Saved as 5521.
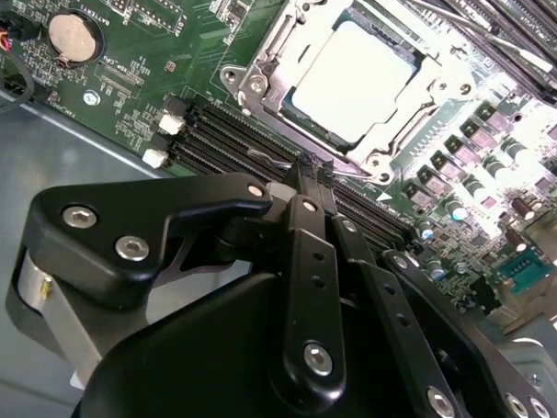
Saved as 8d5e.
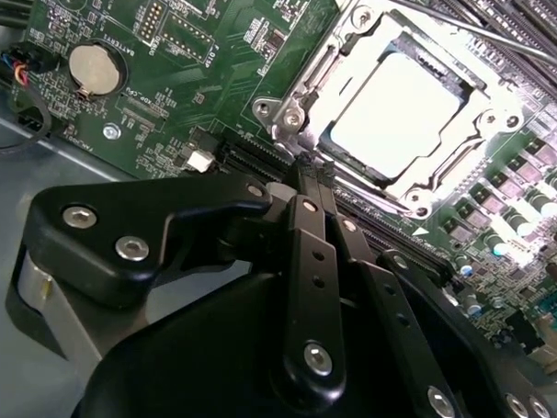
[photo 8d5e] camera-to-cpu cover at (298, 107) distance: 15.2 cm
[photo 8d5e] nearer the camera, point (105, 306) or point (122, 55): point (105, 306)
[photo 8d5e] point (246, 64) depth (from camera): 14.9 cm
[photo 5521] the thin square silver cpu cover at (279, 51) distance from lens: 15.6 cm
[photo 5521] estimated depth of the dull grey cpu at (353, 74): 15.8 cm
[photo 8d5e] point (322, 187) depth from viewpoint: 14.0 cm
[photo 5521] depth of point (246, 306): 7.6 cm
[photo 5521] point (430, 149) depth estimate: 18.4 cm
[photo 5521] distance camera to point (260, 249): 11.1 cm
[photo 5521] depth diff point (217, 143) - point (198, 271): 7.8 cm
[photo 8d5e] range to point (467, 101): 14.8 cm
